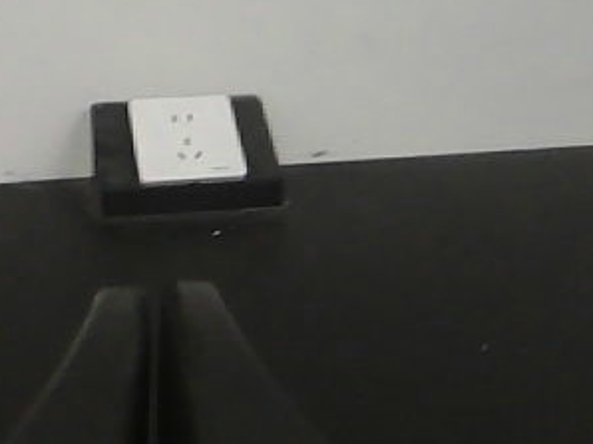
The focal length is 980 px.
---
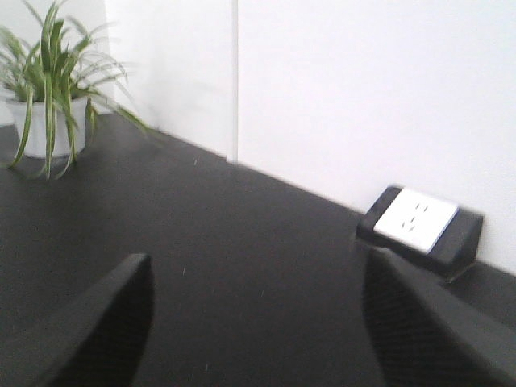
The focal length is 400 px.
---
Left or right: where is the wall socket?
right
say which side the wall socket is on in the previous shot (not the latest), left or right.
left
